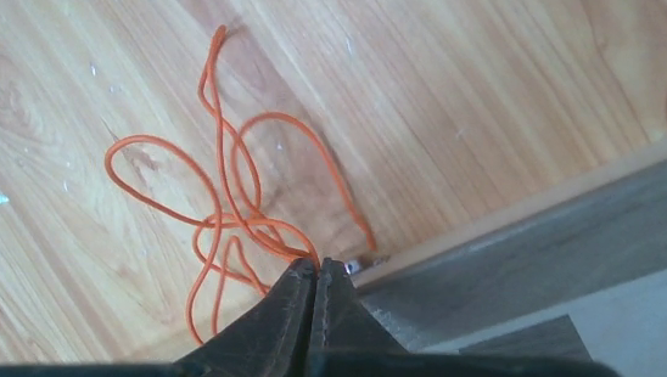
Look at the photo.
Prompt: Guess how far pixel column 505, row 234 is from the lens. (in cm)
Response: ~13.1 cm

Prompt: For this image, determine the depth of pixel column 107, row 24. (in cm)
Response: ~19.1 cm

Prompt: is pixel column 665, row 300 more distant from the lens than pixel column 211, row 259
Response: No

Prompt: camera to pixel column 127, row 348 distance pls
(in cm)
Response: ~23.2 cm

